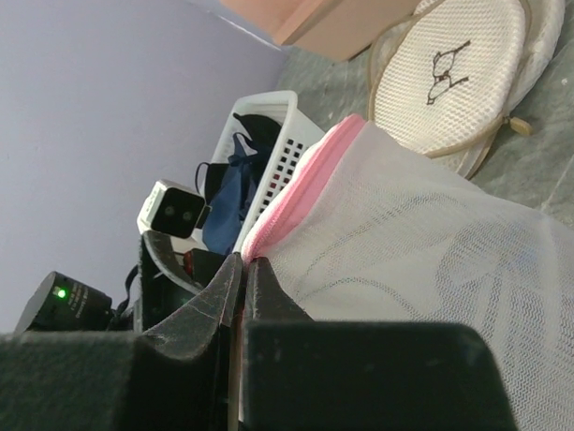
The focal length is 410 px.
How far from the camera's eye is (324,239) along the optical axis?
0.16 meters

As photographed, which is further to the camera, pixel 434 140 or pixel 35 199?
pixel 35 199

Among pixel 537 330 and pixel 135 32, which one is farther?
pixel 135 32

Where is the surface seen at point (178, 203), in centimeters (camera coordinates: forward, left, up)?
(34.7, 9.4, 1.0)

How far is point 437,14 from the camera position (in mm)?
375

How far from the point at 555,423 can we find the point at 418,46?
32.6cm

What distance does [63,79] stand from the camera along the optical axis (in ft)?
2.52

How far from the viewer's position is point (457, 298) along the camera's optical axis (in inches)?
6.84

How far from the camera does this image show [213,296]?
0.324 ft

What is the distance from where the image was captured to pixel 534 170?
27.8cm

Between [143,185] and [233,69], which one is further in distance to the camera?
[233,69]

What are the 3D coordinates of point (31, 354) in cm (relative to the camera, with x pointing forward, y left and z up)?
(3.1, 2.0, -1.1)

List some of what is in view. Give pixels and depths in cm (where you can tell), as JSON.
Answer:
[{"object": "laundry bag", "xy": [443, 273], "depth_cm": 17.5}, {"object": "bra", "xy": [451, 70], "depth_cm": 34.2}, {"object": "white slatted basket", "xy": [276, 113]}]

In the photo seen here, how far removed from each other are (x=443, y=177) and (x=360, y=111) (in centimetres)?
36.3

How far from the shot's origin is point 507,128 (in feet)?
1.01

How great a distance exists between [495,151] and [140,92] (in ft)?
2.38

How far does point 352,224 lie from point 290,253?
0.03 m

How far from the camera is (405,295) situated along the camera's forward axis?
168mm
